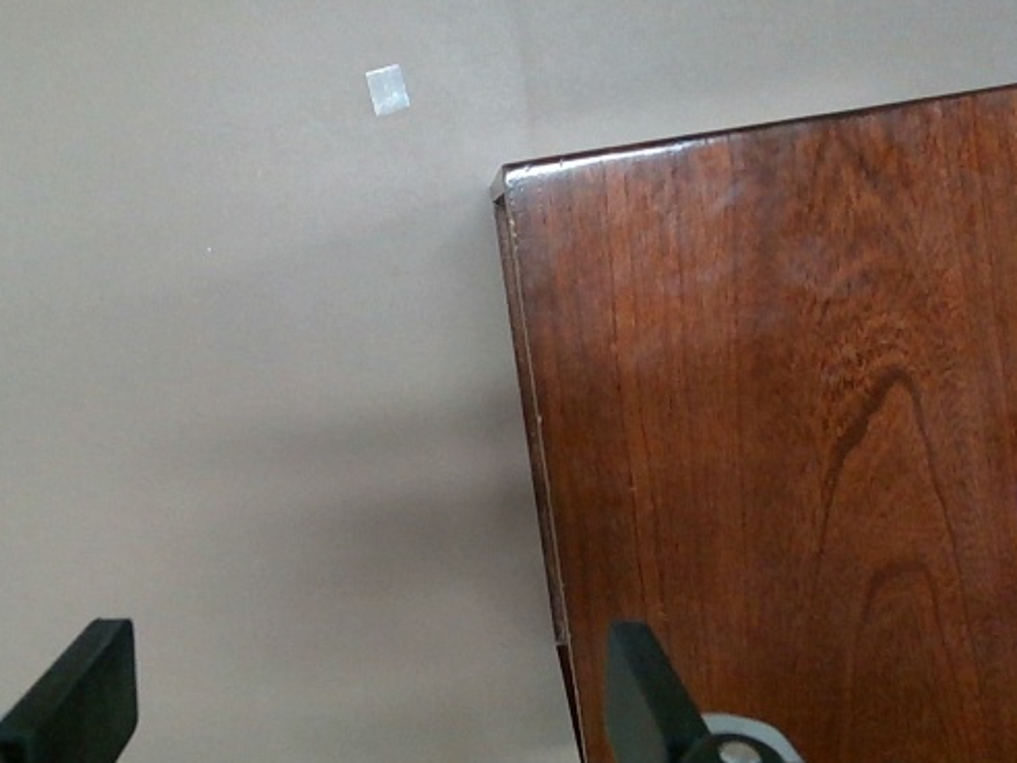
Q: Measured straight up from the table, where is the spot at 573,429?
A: 0.000 m.
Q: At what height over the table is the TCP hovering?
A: 0.196 m.
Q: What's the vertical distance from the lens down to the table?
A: 0.350 m.
